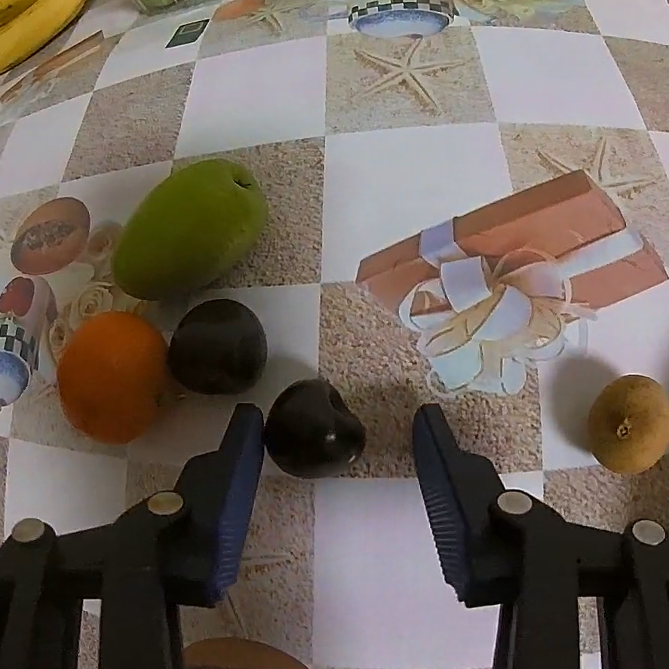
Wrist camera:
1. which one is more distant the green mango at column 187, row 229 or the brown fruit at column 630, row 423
The green mango
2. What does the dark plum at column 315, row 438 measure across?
1.0 inches
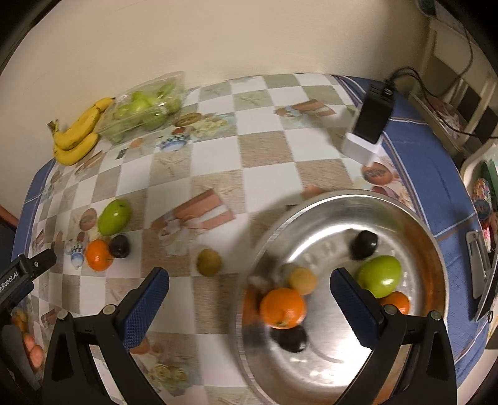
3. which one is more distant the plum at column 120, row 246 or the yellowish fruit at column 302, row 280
The plum
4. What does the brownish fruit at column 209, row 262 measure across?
1.0 inches
